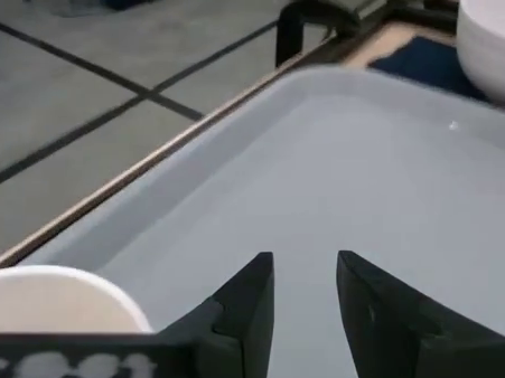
1. State the lateral offset of the white paper cup at (28, 298) with respect to the gripper tips. (in millimetres)
109 left
2. If we only count the gripper's forward direction, how far is the white paper cup at (28, 298) from the fingertips in millimetres? Just the number.
25
3. by how far is the white paper cup at (28, 298) above or below the gripper axis in the wrist cam image
(in millimetres)
29 down
